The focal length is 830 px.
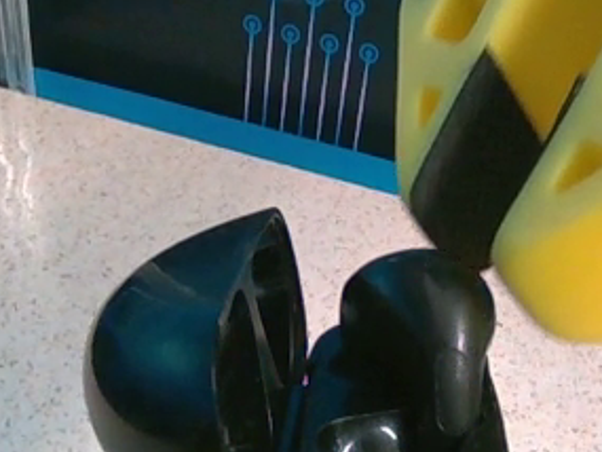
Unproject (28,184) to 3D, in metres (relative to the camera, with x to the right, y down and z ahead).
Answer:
(-0.209, -0.032, 0.664)

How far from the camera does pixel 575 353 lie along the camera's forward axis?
1.781 feet

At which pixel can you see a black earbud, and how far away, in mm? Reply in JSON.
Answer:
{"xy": [436, 334], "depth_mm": 77}

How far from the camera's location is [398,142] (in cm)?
10.4

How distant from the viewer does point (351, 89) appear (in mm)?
740

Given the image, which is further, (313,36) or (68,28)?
(68,28)

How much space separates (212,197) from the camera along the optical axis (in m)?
0.67

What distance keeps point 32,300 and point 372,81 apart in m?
0.34

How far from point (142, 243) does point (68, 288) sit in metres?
0.07

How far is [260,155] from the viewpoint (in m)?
0.75

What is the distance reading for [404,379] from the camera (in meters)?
0.08

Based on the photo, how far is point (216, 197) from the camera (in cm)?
66.8

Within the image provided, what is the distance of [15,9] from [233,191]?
30.8cm

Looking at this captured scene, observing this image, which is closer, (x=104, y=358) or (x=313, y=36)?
(x=104, y=358)

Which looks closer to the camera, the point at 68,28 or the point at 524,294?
the point at 524,294

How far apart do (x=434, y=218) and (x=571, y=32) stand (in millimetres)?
29

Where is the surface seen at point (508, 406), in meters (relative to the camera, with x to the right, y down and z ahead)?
(0.128, 0.112, 0.500)

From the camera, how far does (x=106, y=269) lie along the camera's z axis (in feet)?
1.92
